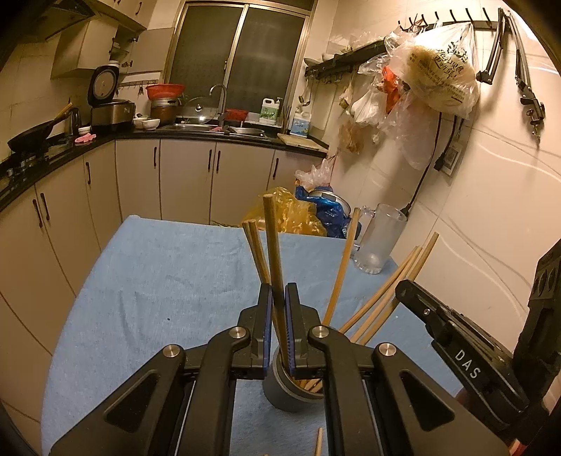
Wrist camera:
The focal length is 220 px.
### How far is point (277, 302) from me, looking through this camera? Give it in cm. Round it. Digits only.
12

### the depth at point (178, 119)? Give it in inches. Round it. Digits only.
58

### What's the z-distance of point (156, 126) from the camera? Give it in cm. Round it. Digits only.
111

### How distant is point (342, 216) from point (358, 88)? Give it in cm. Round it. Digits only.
70

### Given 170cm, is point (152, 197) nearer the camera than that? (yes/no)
Yes.

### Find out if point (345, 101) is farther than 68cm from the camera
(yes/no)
Yes.

